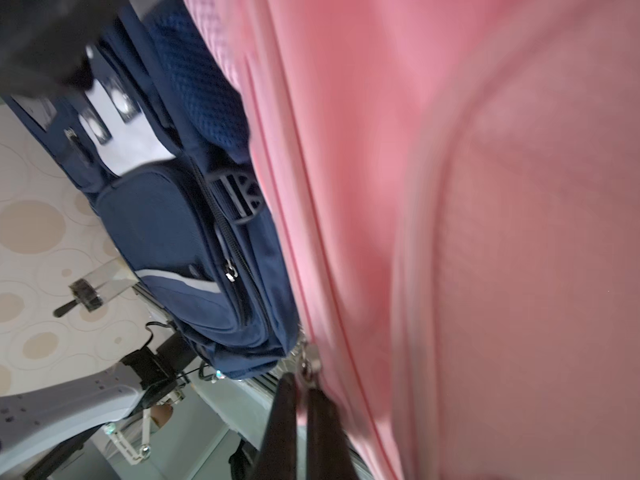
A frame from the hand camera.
camera to the surface at <287, 402> distance pls
A. 15.2 cm
B. 7.8 cm
C. 57.7 cm
D. 29.7 cm
B.
Please report the distance between the lens and the surface at <79, 107>.
A. 20.5 cm
B. 12.0 cm
A.
How far does the camera sit from the surface at <139, 261>?
A. 17.1 cm
B. 130.5 cm
C. 66.2 cm
D. 33.6 cm
D.
Which of these two is further from the camera: the surface at <44, 120>, the surface at <144, 104>?
A. the surface at <44, 120>
B. the surface at <144, 104>
A.
